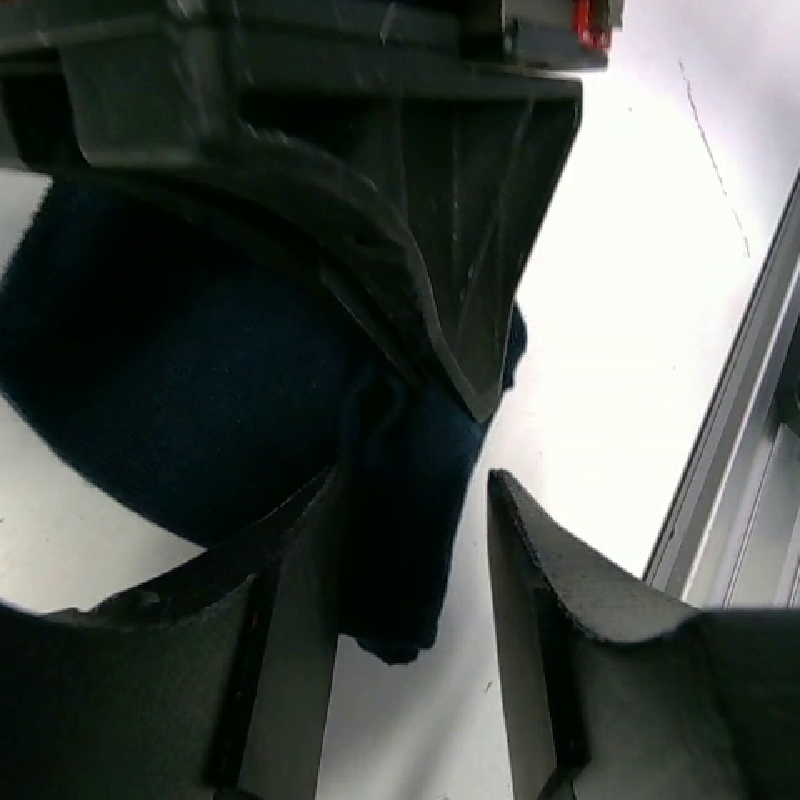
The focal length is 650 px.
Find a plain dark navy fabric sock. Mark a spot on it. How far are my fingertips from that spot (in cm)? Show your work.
Where the fingertips would meet: at (418, 481), depth ~ 14.9 cm
Plain dark navy fabric sock: at (192, 382), depth ~ 15.1 cm
Ahead = object depth - fingertip depth = 15.1 - 14.9 = 0.2 cm
Right of the fingertips ~ -5.3 cm
Down from the fingertips ~ -2.3 cm
Total distance = sqrt(ahead**2 + right**2 + down**2) = sqrt(0.2**2 + (-5.3)**2 + (-2.3)**2) = 5.8 cm
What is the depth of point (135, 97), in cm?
6.2
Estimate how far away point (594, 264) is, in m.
0.243
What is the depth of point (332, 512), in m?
0.123
